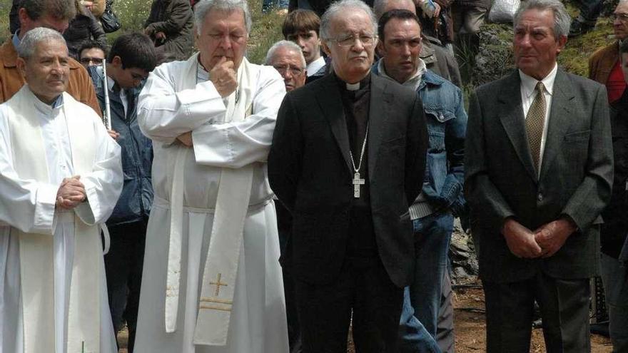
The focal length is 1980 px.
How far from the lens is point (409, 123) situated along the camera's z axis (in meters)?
10.6

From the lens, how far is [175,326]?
11336 mm

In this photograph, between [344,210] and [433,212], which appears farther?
[433,212]

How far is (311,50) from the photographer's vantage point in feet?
50.7

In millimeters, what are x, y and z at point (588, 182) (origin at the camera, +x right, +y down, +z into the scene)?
(1465, 30, 10547)

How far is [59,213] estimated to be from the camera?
12.0m

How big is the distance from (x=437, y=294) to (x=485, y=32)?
11.0 m

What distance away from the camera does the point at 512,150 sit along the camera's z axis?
10.7 metres

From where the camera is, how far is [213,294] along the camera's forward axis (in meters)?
11.3

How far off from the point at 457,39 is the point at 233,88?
12886 millimetres

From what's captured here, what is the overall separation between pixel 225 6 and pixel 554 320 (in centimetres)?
252

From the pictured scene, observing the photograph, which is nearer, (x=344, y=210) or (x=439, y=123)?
(x=344, y=210)

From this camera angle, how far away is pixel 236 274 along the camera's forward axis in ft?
37.5

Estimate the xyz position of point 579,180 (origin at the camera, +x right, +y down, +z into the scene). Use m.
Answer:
(1.43, 0.02, 10.64)

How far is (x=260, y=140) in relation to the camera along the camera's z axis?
11.0 m

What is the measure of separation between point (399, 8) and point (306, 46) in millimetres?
2066

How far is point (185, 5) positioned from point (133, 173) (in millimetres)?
10352

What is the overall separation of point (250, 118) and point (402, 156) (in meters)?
0.99

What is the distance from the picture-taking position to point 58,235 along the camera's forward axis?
12.1 m

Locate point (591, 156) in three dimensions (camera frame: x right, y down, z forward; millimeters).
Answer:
(1500, -108, 10664)
